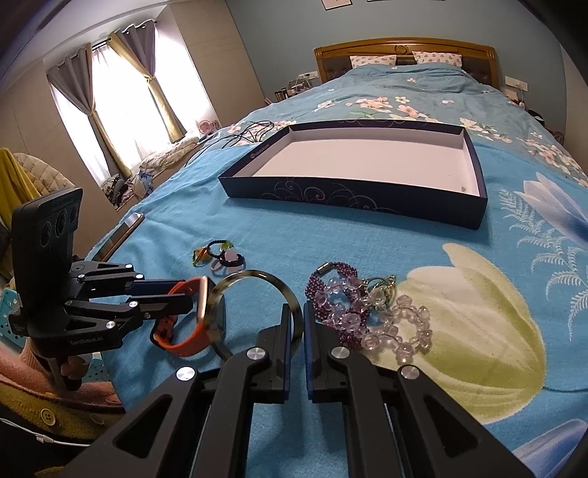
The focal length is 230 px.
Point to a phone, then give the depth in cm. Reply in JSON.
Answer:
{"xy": [121, 235], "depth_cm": 34.1}

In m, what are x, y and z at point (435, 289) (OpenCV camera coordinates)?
(0.091, 0.022, 0.125)

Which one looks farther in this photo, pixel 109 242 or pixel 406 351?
pixel 109 242

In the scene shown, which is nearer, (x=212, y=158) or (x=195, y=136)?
(x=212, y=158)

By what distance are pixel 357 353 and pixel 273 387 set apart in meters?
0.034

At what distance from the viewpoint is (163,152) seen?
74.34 inches

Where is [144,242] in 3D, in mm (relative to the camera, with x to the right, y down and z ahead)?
(-228, -18, 289)

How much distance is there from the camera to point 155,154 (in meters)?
1.859

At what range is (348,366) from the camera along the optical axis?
71 mm

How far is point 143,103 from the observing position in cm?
162.5

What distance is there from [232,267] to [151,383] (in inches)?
4.91

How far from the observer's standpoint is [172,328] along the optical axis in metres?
0.160

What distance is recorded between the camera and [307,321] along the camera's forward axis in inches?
4.08

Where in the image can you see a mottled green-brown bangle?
(254, 294)

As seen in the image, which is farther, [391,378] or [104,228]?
[104,228]

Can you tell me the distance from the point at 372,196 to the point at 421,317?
0.109 meters

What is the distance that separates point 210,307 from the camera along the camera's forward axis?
129 millimetres

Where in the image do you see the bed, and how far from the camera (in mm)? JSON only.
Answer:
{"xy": [352, 196], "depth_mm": 191}

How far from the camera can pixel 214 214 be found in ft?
0.897

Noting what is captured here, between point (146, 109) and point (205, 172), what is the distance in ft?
7.860
